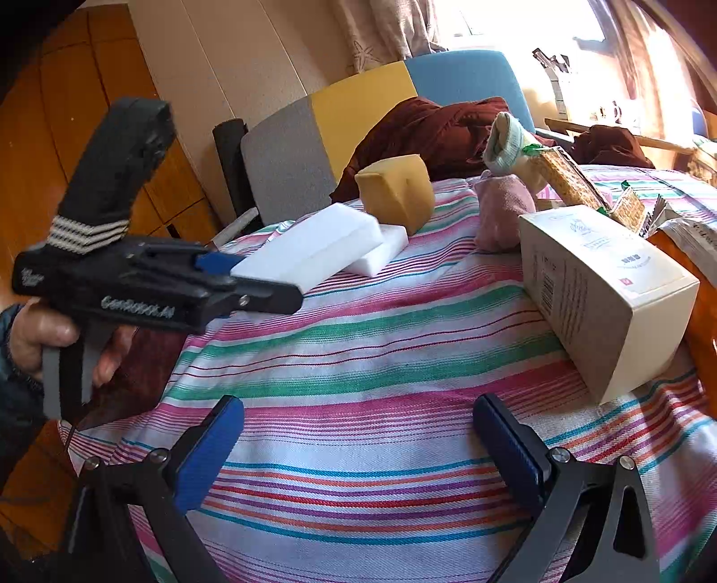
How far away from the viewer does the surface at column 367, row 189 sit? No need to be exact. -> 24 centimetres
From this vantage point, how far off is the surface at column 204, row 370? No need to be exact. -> 20 centimetres
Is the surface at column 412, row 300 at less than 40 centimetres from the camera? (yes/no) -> yes
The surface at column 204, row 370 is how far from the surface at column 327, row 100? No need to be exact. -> 101 centimetres
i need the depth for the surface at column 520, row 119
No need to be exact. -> 63 centimetres
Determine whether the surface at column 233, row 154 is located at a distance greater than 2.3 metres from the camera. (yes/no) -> no
